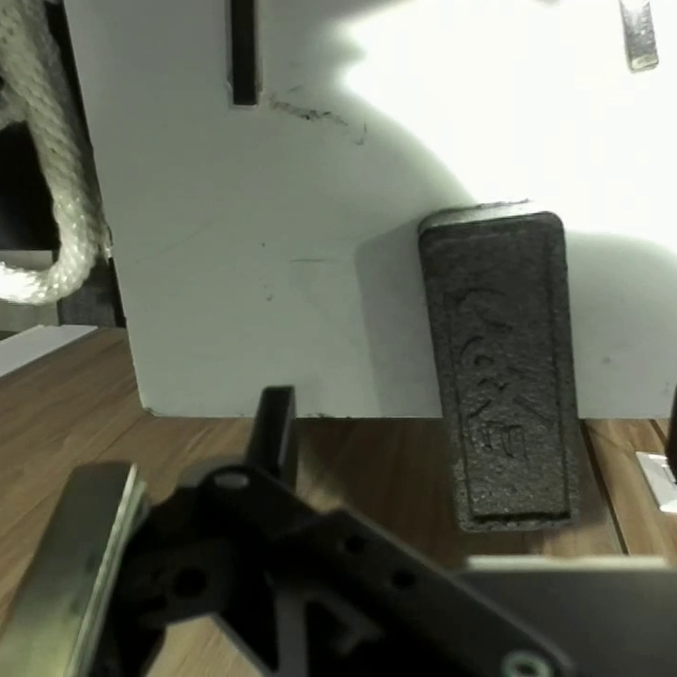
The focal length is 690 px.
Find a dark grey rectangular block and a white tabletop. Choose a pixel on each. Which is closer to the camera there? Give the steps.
Dark grey rectangular block: at (500, 367), depth ≈ 25.5 cm
White tabletop: at (251, 281), depth ≈ 29.1 cm
Depths: 25.5 < 29.1
Answer: dark grey rectangular block
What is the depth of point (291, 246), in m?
0.283
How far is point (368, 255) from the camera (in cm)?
27.7
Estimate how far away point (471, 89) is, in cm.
25.1
